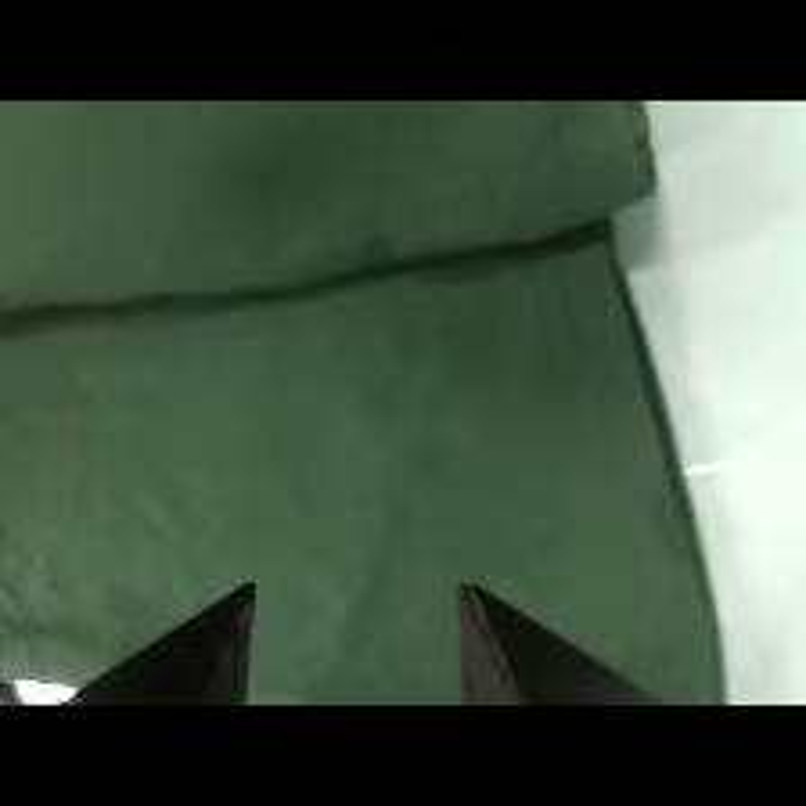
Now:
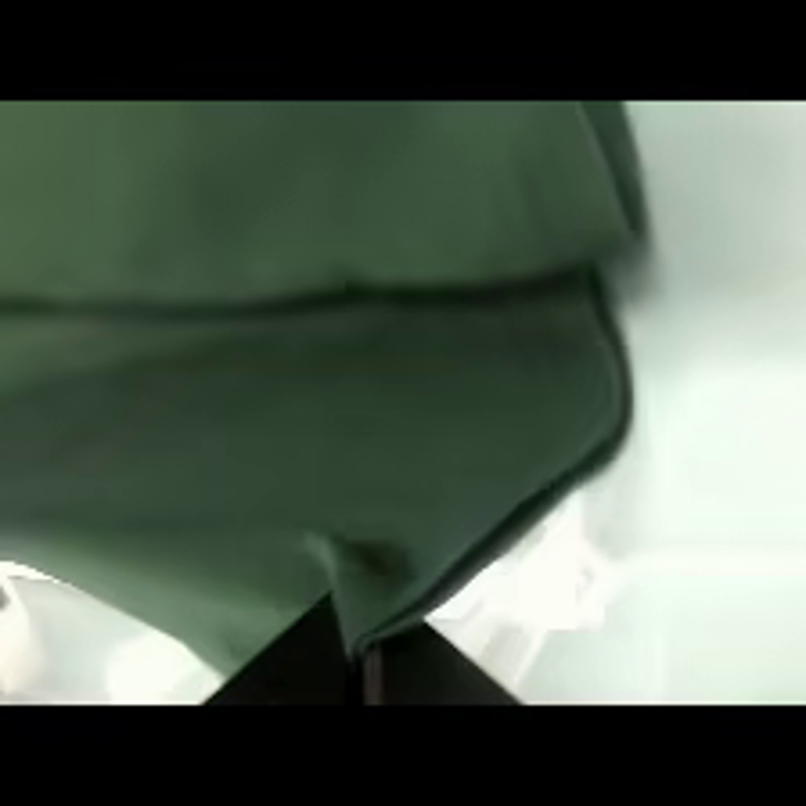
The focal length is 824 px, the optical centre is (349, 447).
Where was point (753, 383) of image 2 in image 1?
[747, 272]
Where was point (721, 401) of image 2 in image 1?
[717, 296]
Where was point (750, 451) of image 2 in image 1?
[747, 344]
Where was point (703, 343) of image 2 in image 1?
[696, 239]
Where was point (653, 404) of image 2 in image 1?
[651, 310]
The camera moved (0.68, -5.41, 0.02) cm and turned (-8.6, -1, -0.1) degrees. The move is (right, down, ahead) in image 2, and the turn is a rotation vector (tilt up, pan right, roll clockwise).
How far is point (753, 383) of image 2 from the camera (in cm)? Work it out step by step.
Match in image 1: (747, 272)
Lens distortion: small
Corrected for the turn = (747, 272) rotated by (8.6, 1, 0.1) degrees = (784, 136)
Parallax in y = 136 - 383 = -247 px
Pixels from centre = 136 - 447 = -311 px
Depth = (focal length × move down - pixels from centre × move ahead) / parallax = (824 × (-5.41) - (-311) × 0.02) / (-247) = (-4457.84 - (-6.22)) / (-247) = -4451.62 / (-247) = 18.0 cm
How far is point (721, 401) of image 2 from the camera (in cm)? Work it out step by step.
Match in image 1: (717, 296)
Lens distortion: small
Corrected for the turn = (717, 296) rotated by (8.6, 1, 0.1) degrees = (750, 162)
Parallax in y = 162 - 401 = -239 px
Pixels from centre = 162 - 447 = -285 px
Depth = (focal length × move down - pixels from centre × move ahead) / parallax = (824 × (-5.41) - (-285) × 0.02) / (-239) = (-4457.84 - (-5.7)) / (-239) = -4452.14 / (-239) = 18.6 cm
